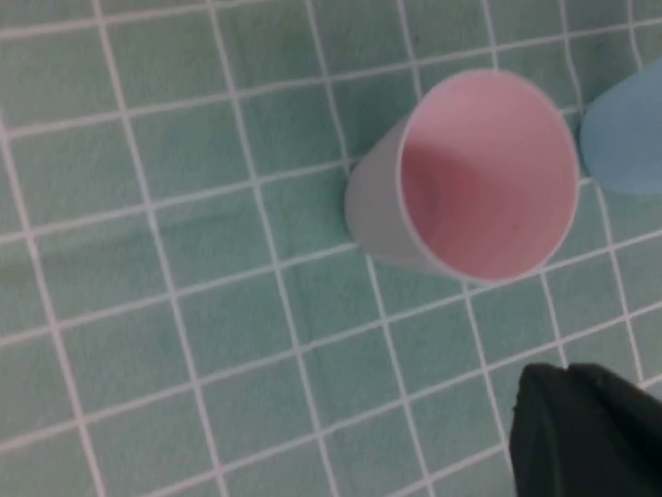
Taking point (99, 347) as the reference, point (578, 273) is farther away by 8 cm.
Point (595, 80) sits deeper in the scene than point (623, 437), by 29 cm.
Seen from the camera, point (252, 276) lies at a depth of 32 cm.
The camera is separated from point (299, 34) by 33 cm.
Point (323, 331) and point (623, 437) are 24 cm apart.
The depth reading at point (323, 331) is 33 cm.
